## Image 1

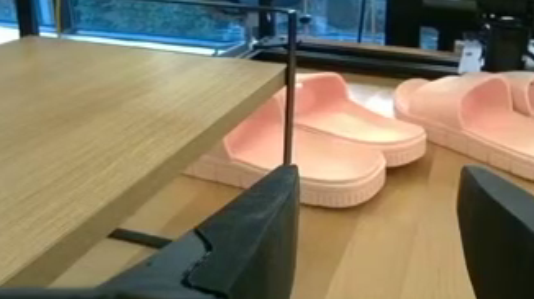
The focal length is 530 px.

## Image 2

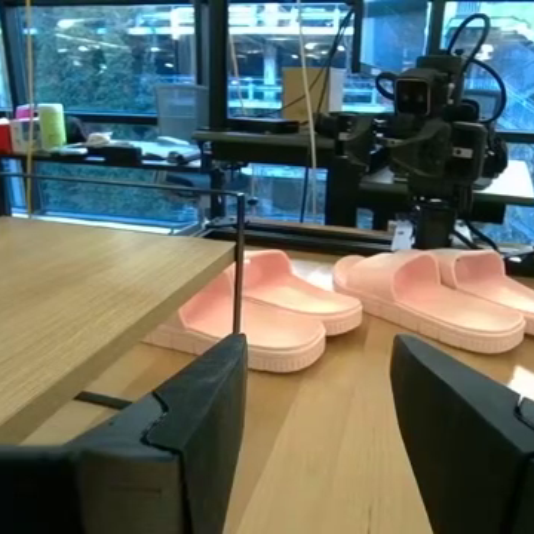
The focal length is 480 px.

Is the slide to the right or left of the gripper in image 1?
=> right
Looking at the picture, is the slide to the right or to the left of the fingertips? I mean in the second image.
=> right
